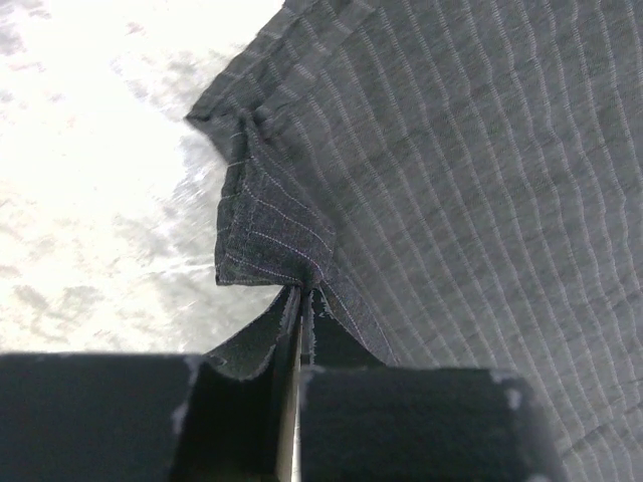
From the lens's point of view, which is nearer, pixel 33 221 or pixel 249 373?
pixel 249 373

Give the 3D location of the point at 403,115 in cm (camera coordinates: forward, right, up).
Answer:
(19.1, 4.1, 6.2)

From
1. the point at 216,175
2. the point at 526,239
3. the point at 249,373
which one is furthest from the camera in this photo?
the point at 526,239

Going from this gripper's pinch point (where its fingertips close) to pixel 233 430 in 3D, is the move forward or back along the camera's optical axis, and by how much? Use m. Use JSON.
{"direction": "back", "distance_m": 0.099}

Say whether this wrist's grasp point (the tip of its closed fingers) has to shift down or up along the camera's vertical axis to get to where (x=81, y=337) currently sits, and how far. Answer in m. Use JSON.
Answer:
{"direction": "down", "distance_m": 0.034}

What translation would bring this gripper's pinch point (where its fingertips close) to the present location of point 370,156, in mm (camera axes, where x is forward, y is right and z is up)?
(45, 31, 61)

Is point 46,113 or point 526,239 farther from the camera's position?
point 526,239

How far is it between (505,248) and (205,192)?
6.70 inches

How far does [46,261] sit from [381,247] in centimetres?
17.1

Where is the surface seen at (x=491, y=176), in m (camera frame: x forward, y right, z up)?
(0.209, 0.092, 0.036)

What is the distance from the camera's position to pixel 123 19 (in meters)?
0.162

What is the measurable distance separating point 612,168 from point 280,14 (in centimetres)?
19.6

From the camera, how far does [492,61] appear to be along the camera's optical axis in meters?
0.187

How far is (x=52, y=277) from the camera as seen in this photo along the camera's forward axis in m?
0.198

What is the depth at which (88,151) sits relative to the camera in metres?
0.179

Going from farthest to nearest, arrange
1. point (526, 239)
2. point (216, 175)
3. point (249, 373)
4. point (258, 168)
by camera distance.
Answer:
point (526, 239), point (216, 175), point (258, 168), point (249, 373)

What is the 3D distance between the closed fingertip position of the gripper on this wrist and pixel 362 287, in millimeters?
78

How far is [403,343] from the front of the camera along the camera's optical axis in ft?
0.791

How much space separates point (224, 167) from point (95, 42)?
0.073 meters

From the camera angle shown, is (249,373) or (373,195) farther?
(373,195)

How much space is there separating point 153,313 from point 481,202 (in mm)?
190

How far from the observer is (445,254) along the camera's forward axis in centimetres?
22.2

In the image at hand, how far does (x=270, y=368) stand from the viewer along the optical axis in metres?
0.073

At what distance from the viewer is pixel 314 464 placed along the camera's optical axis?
0.029 meters

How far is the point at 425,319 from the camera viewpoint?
0.237 m

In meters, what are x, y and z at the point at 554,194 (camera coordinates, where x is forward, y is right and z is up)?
(0.218, 0.131, 0.028)

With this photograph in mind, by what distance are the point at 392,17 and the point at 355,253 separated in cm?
11.4
